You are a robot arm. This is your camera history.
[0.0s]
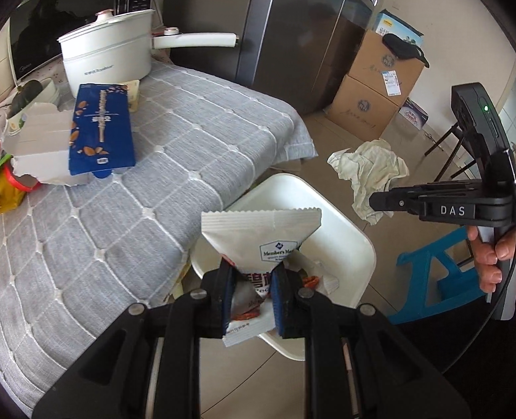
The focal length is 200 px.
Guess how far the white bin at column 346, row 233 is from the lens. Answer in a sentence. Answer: The depth is 315 mm.
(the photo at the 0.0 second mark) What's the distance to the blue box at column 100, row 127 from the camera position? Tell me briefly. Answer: Close to 187 mm.
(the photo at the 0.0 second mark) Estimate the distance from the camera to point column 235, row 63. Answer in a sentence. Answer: I'd say 478 mm.
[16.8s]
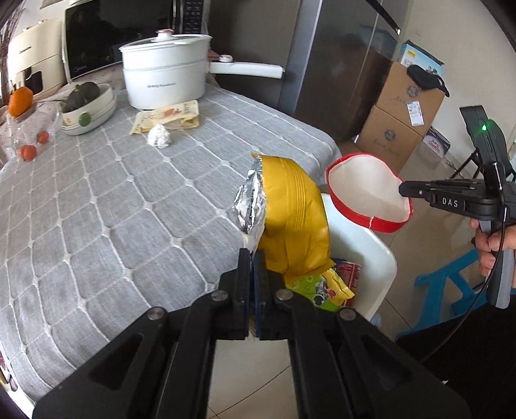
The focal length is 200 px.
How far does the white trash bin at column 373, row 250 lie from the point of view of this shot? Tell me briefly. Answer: Roughly 347 mm from the viewpoint.
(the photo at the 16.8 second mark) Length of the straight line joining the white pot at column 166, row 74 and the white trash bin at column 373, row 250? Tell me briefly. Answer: 554 mm or so.
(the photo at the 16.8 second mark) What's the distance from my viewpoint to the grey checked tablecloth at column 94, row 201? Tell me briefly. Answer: Roughly 226 mm.
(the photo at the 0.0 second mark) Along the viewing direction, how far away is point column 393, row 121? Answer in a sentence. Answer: It's 1422 mm away.
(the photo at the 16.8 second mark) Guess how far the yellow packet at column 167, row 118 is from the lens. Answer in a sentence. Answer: That's 353 mm.
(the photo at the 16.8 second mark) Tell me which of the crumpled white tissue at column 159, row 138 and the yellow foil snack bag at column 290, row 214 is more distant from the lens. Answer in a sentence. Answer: The farther one is the crumpled white tissue.
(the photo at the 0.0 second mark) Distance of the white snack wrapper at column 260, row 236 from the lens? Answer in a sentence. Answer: That's 94 mm.
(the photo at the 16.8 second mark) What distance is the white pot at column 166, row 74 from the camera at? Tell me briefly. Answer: Looks like 329 mm.
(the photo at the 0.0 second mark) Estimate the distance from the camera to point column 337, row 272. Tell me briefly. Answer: 350 mm from the camera.
